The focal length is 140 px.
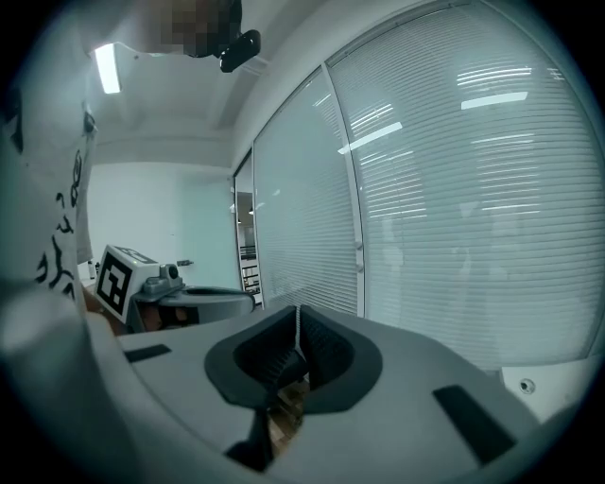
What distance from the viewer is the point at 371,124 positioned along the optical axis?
0.472m

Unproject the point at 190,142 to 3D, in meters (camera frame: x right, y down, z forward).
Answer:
(-1.858, -1.562, 1.729)

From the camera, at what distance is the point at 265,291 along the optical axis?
1331mm

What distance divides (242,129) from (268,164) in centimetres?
127.2

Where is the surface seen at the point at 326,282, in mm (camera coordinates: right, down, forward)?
(123, 239, 731)

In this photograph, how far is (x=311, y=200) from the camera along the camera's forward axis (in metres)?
0.788

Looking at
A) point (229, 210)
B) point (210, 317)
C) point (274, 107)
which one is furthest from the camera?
point (229, 210)

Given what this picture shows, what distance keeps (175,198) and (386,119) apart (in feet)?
8.059

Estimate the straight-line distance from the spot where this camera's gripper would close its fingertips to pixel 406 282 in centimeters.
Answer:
49.6

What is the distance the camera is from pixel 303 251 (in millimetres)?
862

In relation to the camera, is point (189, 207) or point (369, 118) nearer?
point (369, 118)

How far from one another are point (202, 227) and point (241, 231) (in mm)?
601

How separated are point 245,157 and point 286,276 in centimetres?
173.8

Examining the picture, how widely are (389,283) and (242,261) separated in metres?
2.253

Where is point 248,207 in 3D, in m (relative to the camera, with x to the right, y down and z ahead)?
(-0.934, -0.500, 2.303)

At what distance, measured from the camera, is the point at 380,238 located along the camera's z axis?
1.638ft

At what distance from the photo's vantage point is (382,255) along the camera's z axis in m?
0.496

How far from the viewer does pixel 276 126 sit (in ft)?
3.512

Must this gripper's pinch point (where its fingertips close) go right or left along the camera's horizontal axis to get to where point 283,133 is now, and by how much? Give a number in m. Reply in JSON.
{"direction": "left", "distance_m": 0.154}

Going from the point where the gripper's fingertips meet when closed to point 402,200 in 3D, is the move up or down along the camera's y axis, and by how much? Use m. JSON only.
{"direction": "up", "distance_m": 0.178}

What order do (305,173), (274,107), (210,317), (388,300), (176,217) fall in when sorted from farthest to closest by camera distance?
(176,217) → (274,107) → (305,173) → (388,300) → (210,317)

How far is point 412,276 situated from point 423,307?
0.387ft

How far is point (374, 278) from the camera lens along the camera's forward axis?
0.519m

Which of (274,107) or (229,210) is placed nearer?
(274,107)

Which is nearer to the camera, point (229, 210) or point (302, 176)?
point (302, 176)

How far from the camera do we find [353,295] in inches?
23.93

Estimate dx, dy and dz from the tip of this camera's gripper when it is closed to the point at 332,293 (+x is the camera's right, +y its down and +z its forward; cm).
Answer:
(15.6, 24.0, 59.8)
